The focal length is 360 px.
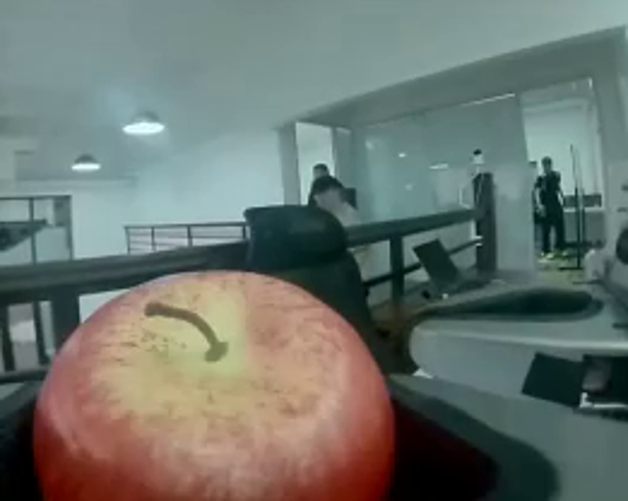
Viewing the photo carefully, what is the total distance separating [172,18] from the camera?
135.46 inches

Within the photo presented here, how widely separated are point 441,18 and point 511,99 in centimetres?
189.3

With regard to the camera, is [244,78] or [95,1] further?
[244,78]

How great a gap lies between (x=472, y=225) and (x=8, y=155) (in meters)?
6.06

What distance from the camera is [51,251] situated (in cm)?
488.4

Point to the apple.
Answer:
[212,434]

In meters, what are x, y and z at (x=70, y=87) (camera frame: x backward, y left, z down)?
(-4.127, 3.447, -2.367)

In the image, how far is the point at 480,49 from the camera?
2.72m

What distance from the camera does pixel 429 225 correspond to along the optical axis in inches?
72.64

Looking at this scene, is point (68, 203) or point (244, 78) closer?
point (244, 78)

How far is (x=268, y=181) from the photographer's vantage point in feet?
14.68

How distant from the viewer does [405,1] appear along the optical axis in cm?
288.8

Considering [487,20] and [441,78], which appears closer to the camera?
[487,20]

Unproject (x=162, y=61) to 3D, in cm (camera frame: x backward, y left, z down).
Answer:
(-427.8, 199.9, -263.2)

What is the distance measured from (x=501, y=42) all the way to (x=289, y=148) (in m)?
2.60

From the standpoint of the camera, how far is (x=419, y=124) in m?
4.77

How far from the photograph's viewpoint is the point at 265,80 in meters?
3.84

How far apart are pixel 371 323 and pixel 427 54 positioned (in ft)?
9.14
